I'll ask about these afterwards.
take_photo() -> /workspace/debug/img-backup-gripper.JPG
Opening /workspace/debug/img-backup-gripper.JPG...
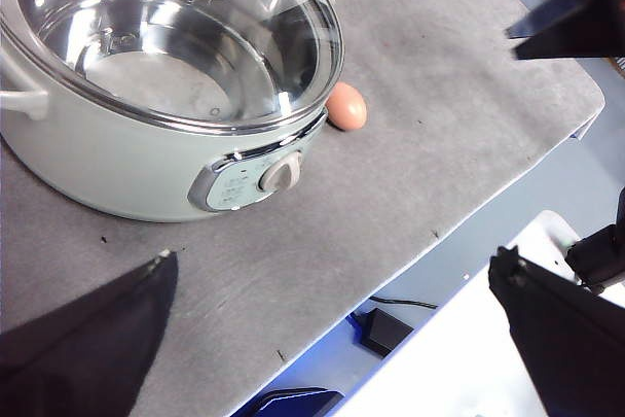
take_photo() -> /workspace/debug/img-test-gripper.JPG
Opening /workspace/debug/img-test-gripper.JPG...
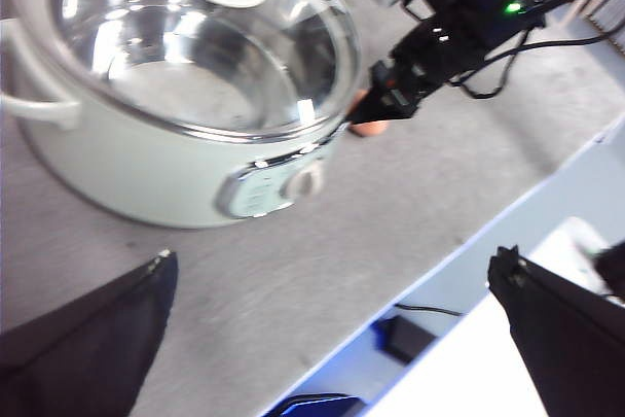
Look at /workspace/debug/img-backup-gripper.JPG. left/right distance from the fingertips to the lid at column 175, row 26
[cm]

15.1cm to the left

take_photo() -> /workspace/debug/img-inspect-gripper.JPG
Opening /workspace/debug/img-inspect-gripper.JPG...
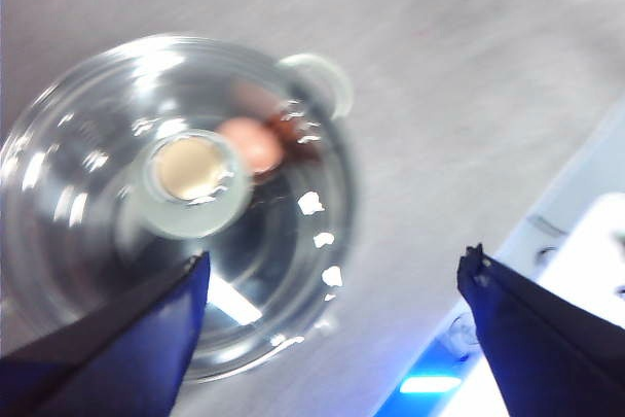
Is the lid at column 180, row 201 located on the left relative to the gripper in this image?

yes

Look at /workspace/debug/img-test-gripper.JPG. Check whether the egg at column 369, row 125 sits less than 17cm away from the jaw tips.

no

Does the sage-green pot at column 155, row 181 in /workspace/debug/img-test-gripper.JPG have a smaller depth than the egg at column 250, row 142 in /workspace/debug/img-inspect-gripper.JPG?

yes

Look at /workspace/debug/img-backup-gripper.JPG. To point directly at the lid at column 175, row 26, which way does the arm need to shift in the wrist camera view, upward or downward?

up

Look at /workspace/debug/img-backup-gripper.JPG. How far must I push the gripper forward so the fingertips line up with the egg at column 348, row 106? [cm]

~39.3cm

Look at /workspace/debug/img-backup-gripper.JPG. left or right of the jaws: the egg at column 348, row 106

right

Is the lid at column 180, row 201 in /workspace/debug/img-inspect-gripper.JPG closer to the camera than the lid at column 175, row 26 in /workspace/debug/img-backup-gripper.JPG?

yes

